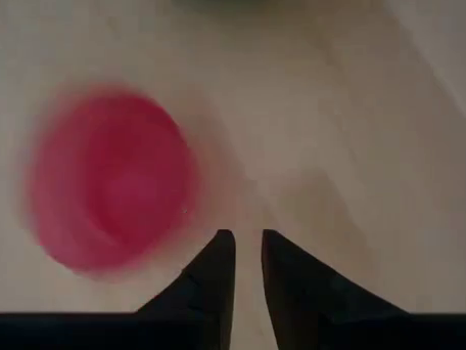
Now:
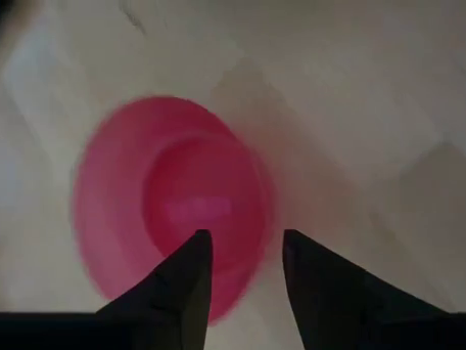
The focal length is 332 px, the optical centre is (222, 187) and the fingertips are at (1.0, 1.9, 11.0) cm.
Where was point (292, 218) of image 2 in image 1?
[209, 209]
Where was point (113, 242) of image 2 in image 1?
[61, 209]
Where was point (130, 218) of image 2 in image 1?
[77, 191]
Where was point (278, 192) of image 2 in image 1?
[202, 187]
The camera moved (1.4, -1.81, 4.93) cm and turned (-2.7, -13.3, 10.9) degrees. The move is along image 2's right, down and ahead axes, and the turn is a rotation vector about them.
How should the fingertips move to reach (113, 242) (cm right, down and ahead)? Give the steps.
In image 1: (61, 209)
Lens distortion: small
With the camera's turn undone = (61, 209) rotated by (2.7, 13.3, -10.9) degrees = (153, 213)
Shift in x = 153 − 113 = 40 px
Pixels from centre = 153 − 222 = -69 px
Depth = (focal length × move right − pixels from centre × move ahead) ÷ shift = (332 × 1.4 − (-69) × 4.93) ÷ 40 = (464.8 − (-340.17)) ÷ 40 = 804.97 ÷ 40 = 20.1 cm
Right of the camera = (x − centre x) × depth ÷ focal length = (113 − 222) × 20.1 ÷ 332 = -6.6 cm
Down from the camera = (y − centre y) × depth ÷ focal length = (242 − 187) × 20.1 ÷ 332 = 3.3 cm
Offset = (right, down, depth) − fingertips = (-6.6, 3.3, 20.1) − (1.0, 1.9, 11.0) = (-7.6, 1.4, 9.1) cm
Between the fingers? no
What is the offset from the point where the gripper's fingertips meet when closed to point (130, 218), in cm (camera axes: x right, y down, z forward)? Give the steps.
In image 1: (77, 191)
Lens distortion: small
With the camera's turn undone = (77, 191) rotated by (2.7, 13.3, -10.9) degrees = (163, 194)
Shift in x = 163 − 130 = 33 px
Pixels from centre = 163 − 222 = -59 px
Depth = (focal length × move right − pixels from centre × move ahead) ÷ shift = (332 × 1.4 − (-59) × 4.93) ÷ 33 = (464.8 − (-290.87)) ÷ 33 = 755.67 ÷ 33 = 22.9 cm
Right of the camera = (x − centre x) × depth ÷ focal length = (130 − 222) × 22.9 ÷ 332 = -6.3 cm
Down from the camera = (y − centre y) × depth ÷ focal length = (218 − 187) × 22.9 ÷ 332 = 2.1 cm
Offset = (right, down, depth) − fingertips = (-6.3, 2.1, 22.9) − (1.0, 1.9, 11.0) = (-7.3, 0.2, 11.9) cm
Between the fingers? no
